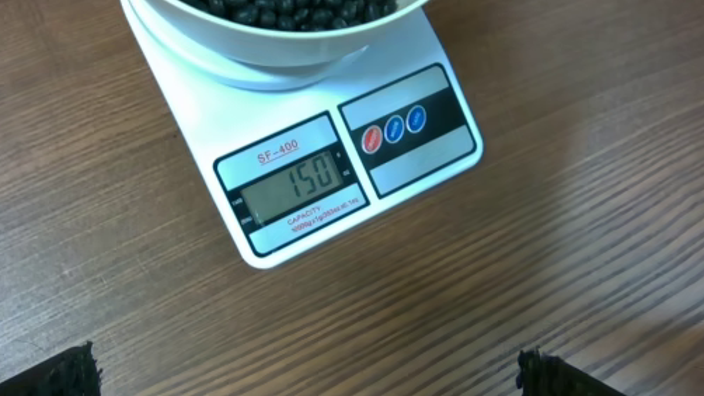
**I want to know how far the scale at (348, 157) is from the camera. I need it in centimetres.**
24.8 cm

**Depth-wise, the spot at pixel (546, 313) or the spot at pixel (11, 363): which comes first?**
The spot at pixel (11, 363)

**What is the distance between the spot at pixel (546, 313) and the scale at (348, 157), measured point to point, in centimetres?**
15.6 cm

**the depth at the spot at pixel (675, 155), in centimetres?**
32.4 cm

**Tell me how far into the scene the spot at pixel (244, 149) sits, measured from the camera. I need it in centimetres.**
23.2 cm

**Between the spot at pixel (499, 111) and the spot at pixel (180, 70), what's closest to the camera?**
The spot at pixel (180, 70)

